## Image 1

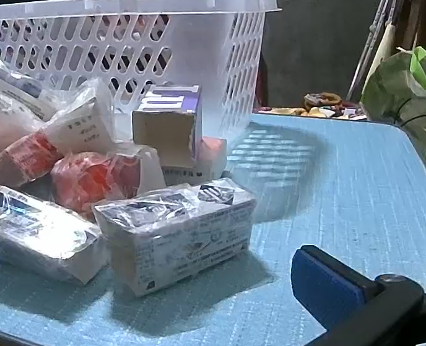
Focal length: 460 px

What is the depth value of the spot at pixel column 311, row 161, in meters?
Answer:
0.371 meters
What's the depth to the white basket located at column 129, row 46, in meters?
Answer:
0.334 meters
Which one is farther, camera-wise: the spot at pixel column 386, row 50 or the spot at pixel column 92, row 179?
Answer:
the spot at pixel column 386, row 50
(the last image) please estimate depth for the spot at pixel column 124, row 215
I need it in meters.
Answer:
0.198 meters
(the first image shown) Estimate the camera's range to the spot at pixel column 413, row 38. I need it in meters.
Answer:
1.497 meters
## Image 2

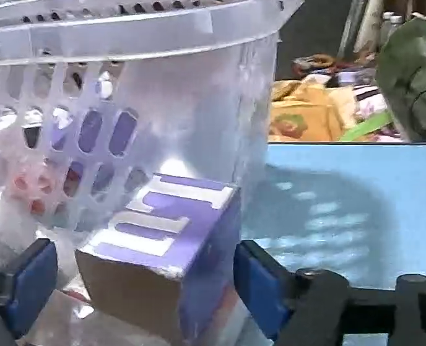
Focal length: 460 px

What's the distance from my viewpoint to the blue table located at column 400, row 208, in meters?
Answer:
0.264 meters
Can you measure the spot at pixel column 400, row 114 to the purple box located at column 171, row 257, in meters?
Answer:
0.798 meters
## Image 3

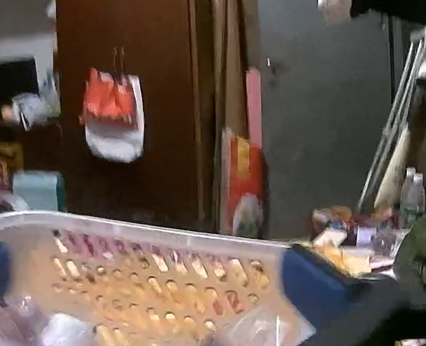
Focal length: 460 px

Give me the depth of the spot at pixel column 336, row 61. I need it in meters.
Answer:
2.450 meters
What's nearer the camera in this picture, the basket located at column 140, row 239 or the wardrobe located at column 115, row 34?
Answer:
the basket
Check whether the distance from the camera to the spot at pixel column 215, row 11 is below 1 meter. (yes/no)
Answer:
no
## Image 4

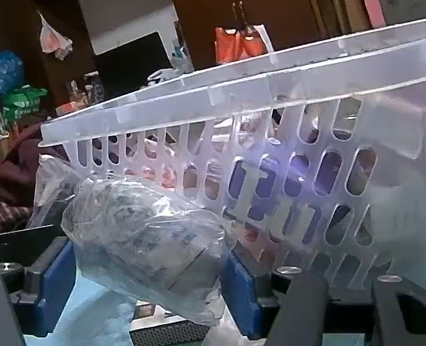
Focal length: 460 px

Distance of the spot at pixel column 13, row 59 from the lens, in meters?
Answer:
3.013 meters
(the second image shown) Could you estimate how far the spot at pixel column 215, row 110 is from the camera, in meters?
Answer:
0.189 meters
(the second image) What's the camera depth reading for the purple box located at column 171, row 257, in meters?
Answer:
0.133 meters
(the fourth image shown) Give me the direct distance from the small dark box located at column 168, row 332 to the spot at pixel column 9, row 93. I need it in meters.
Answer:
3.143 meters
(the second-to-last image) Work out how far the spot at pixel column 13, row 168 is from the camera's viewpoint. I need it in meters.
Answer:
2.609 meters
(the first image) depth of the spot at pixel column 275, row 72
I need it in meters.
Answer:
2.707 meters
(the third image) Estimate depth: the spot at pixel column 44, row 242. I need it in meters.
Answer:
0.377 meters
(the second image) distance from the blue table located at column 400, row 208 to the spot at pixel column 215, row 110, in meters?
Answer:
0.144 meters
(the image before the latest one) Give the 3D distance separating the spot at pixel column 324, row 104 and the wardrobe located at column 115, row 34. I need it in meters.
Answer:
1.202 meters
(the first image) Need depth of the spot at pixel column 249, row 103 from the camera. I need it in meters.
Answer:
0.445 meters
